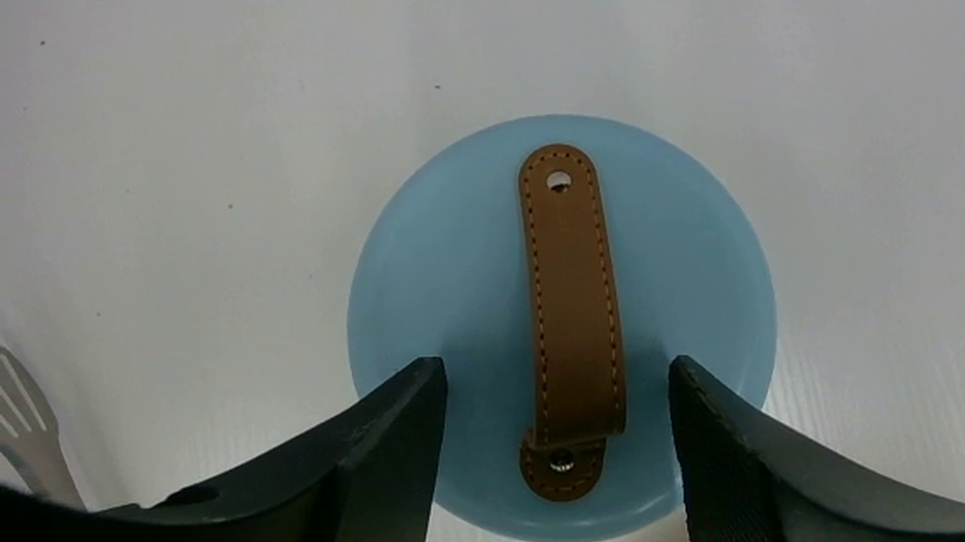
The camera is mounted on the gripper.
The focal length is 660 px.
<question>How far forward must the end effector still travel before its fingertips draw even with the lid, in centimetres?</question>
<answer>2.4 cm</answer>
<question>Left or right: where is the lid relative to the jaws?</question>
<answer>left</answer>
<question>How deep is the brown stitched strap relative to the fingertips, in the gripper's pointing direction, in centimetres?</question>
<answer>1.2 cm</answer>
